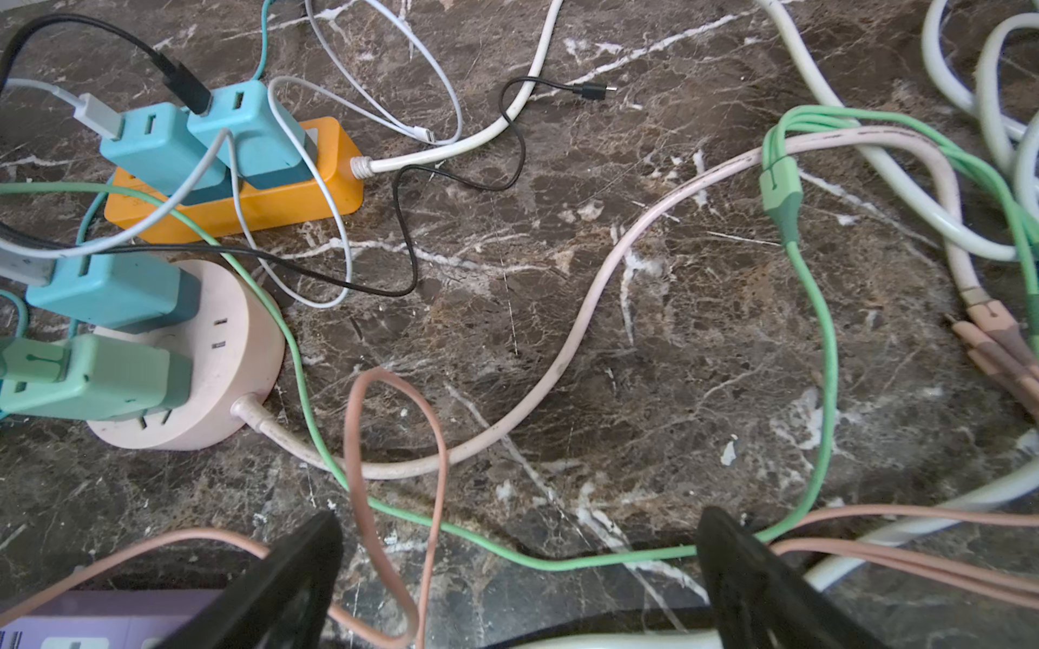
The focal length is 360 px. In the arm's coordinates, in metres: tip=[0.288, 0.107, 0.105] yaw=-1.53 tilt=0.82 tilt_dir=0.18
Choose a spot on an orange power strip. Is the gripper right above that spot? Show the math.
Orange power strip: at (294, 204)
Spot straight below the gripper: (542, 495)
Gap right in the image ≈ -0.154 m
Gap up in the image ≈ 0.160 m
Image right, in the arm's axes = (cos(yaw), sin(yaw)) = (cos(-1.53), sin(-1.53)) = (0.041, -0.999)
Image up, in the arm's axes = (-sin(yaw), cos(yaw)) = (0.999, 0.041)
Move = gap right × image right + gap up × image up = -0.154 × (0.041, -0.999) + 0.160 × (0.999, 0.041) = (0.154, 0.160) m
Target = tip + move = (0.288, 0.107) + (0.154, 0.160) = (0.442, 0.267) m
Length of the move = √(0.154² + 0.160²) = 0.222 m
Lined up (within 0.02 m)? 0.222 ≥ 0.02, so no
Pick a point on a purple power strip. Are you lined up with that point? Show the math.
Purple power strip: at (92, 618)
Spot straight below the gripper: (542, 495)
Gap right in the image ≈ -0.200 m
Gap up in the image ≈ -0.047 m
Image right, in the arm's axes = (cos(yaw), sin(yaw)) = (cos(-1.53), sin(-1.53)) = (0.041, -0.999)
Image up, in the arm's axes = (-sin(yaw), cos(yaw)) = (0.999, 0.041)
Move = gap right × image right + gap up × image up = -0.200 × (0.041, -0.999) + (-0.047) × (0.999, 0.041) = (-0.055, 0.198) m
Target = tip + move = (0.288, 0.107) + (-0.055, 0.198) = (0.233, 0.305) m
Length of the move = √((-0.055)² + 0.198²) = 0.205 m
Lined up (within 0.02 m)? 0.205 ≥ 0.02, so no
